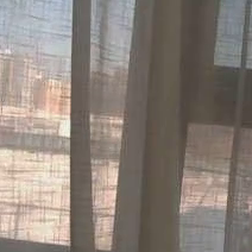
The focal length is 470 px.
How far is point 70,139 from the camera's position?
4.757 ft

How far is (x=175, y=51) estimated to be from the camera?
51.92 inches

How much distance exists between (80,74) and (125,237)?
1.621ft

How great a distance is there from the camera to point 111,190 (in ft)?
4.565

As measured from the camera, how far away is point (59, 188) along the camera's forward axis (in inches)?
58.00

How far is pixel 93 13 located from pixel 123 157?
423 mm

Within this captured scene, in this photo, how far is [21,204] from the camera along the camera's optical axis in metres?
1.516

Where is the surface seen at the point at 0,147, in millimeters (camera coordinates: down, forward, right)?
(68, 1553, -377)

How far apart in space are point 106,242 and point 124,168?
223 millimetres

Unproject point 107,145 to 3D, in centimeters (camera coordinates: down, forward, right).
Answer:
(5.8, 140.4, -4.9)

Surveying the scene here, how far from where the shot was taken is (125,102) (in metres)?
1.392

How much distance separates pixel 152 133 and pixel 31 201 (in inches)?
17.74

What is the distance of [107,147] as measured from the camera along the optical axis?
1403 millimetres

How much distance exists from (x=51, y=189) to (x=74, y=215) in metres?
0.115

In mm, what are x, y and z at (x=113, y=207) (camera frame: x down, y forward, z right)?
(237, 1385, -34)

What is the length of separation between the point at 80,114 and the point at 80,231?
13.51 inches

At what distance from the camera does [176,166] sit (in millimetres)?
1294

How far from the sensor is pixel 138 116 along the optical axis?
54.17 inches
